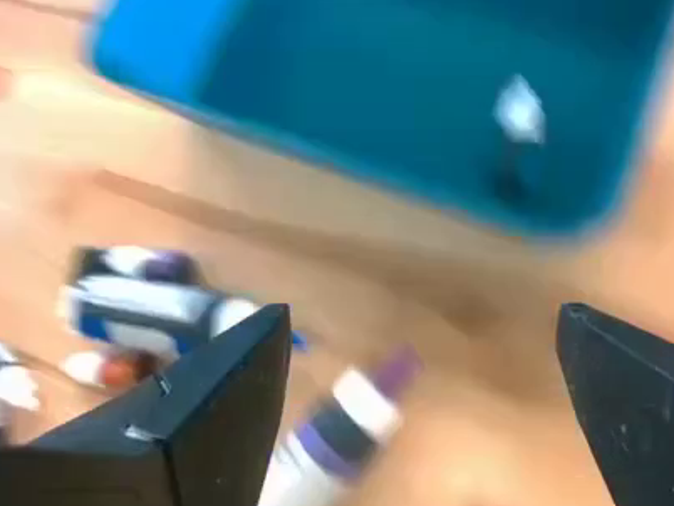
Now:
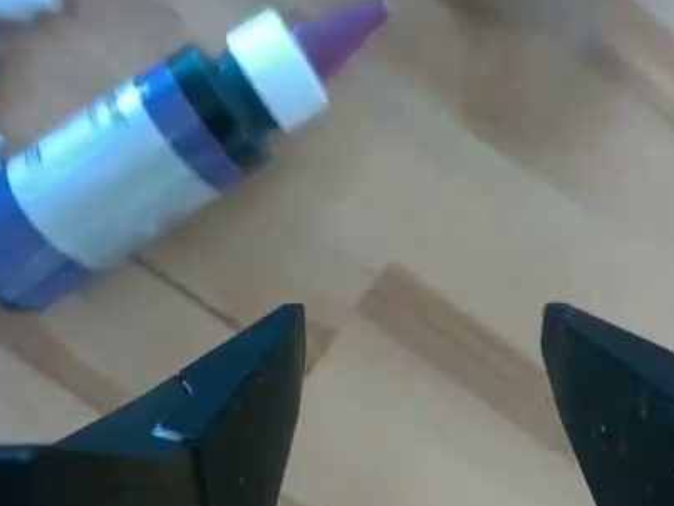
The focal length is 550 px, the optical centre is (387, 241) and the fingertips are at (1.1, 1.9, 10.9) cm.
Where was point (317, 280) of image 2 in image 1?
out of view
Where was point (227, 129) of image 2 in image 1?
[349, 452]
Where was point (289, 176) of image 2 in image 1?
[390, 467]
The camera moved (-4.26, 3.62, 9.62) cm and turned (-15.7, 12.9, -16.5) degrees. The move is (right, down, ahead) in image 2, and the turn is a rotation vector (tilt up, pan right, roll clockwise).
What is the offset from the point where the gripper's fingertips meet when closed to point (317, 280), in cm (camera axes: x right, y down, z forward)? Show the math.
Same point in image 1: out of view, so can't triangulate
Estimated depth ≈ 16.0 cm
Right of the camera = (x - centre x) × depth / focal length = (317 - 387) × 16.0 / 550 = -2.0 cm
Down from the camera = (y - centre y) × depth / focal length = (280 - 241) × 16.0 / 550 = 1.1 cm
Offset = (right, down, depth) - fingertips = (-2.0, 1.1, 16.0) - (1.1, 1.9, 10.9) = (-3.1, -0.8, 5.1) cm
Between the fingers? no
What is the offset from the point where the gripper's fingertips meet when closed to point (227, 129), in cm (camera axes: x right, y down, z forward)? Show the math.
Same point in image 1: (349, 452)
Lens distortion: small
With the camera's turn undone = (349, 452) rotated by (15.7, -12.9, 16.5) degrees = (190, 263)
Disparity in y = 263 - 129 = 134 px
Pixels from centre = 263 - 241 = 22 px
Depth = (focal length × move down - pixels from centre × move ahead) / disparity = (550 × 3.62 - 22 × 9.62) / 134 = (1991 - 211.64) / 134 = 1779.36 / 134 = 13.3 cm
Right of the camera = (x - centre x) × depth / focal length = (227 - 387) × 13.3 / 550 = -3.9 cm
Down from the camera = (y - centre y) × depth / focal length = (129 - 241) × 13.3 / 550 = -2.7 cm
Offset = (right, down, depth) - fingertips = (-3.9, -2.7, 13.3) - (1.1, 1.9, 10.9) = (-5.0, -4.6, 2.4) cm
Between the fingers? no
